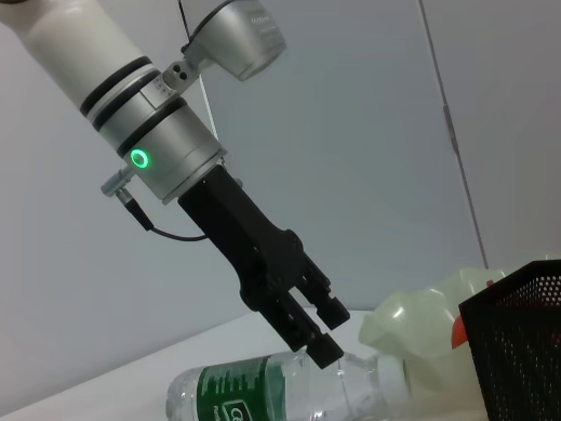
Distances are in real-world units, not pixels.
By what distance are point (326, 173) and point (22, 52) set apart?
41.3cm

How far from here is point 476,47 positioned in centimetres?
59.8

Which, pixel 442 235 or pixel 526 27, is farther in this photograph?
pixel 442 235

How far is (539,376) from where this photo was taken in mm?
282

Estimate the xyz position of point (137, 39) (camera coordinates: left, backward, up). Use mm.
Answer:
(198, -909, 237)

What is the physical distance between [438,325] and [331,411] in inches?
5.60

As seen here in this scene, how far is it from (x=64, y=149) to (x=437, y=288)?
0.511 m

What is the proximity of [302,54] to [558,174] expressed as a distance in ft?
1.104

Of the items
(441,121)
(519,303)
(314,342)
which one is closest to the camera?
(519,303)

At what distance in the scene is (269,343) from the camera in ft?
2.504

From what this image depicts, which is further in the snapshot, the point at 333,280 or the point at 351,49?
the point at 333,280

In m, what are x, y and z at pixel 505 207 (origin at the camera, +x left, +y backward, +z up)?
(-0.210, -0.617, 0.003)

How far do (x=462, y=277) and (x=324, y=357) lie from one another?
0.197 meters

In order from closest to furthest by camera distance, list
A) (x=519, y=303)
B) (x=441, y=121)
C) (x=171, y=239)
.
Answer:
(x=519, y=303) < (x=441, y=121) < (x=171, y=239)

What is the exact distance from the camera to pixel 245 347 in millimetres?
775

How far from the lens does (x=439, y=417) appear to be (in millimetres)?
456

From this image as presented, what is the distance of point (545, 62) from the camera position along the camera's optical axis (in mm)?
552

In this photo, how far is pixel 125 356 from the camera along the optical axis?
0.867 metres

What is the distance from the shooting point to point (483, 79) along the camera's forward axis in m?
0.600

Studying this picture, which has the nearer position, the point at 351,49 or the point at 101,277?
the point at 351,49

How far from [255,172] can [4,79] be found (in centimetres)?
33.9

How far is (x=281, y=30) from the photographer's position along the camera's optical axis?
0.795 metres

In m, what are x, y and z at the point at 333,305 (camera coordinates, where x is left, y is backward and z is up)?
(-0.038, -0.466, -0.068)
